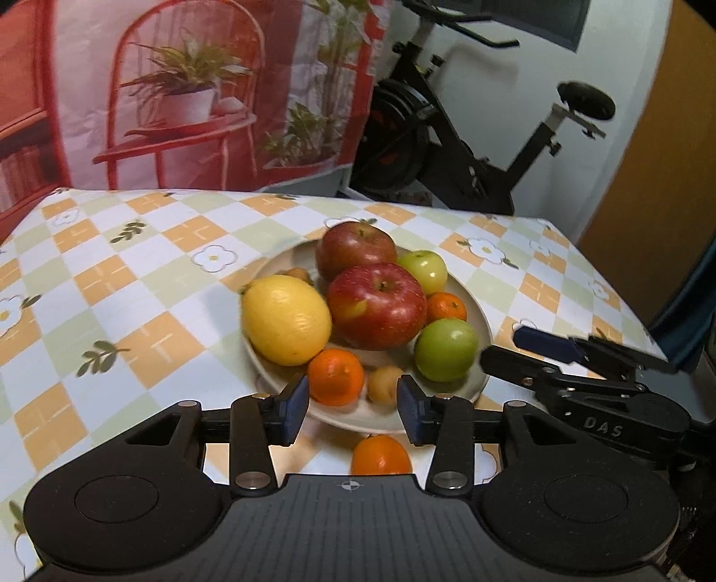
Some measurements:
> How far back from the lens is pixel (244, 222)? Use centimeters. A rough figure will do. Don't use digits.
thirty-five centimetres
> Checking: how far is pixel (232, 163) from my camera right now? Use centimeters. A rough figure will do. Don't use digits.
eighty-four centimetres
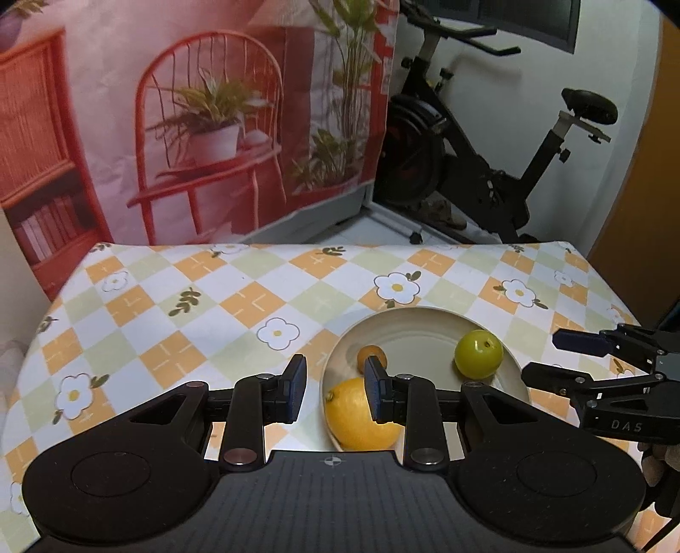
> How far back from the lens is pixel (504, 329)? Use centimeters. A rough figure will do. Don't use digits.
thirty-four centimetres
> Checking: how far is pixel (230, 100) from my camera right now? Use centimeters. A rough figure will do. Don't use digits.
sixty-four centimetres
